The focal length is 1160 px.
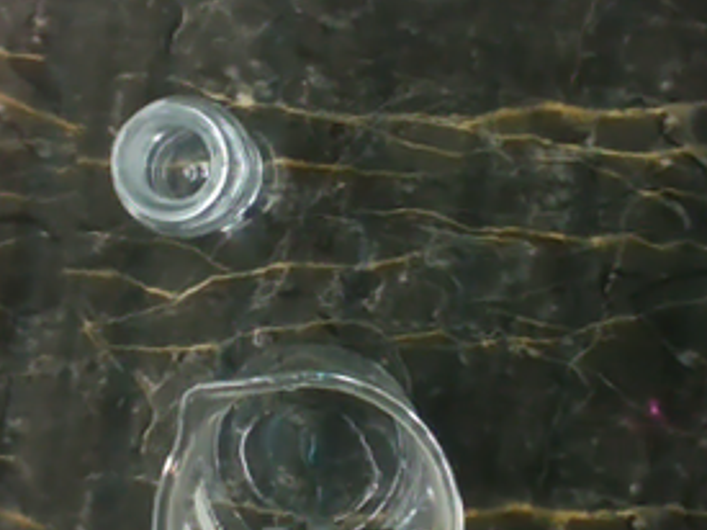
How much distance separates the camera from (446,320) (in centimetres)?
42.2

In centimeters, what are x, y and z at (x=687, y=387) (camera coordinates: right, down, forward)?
(12.0, 4.4, 42.4)

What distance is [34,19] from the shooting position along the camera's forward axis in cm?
41.5

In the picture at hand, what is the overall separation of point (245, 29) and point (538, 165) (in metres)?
0.117

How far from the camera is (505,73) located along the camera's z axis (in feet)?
1.375

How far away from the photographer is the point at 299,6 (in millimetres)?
417

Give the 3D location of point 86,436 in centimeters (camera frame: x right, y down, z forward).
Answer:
(-9.7, 6.2, 42.1)

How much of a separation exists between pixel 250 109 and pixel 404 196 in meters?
0.064

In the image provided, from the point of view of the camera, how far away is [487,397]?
42.3 centimetres

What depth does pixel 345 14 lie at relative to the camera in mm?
417

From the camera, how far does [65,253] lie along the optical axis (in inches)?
16.48

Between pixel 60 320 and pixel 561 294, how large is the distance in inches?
7.16

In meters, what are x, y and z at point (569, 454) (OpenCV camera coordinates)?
(0.078, 0.068, 0.425)

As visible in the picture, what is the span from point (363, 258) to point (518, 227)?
5.7 centimetres

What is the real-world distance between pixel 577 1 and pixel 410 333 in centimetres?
13.4

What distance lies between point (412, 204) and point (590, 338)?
8.0 centimetres

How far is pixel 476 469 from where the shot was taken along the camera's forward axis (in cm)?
42.4

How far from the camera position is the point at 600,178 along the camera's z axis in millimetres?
421
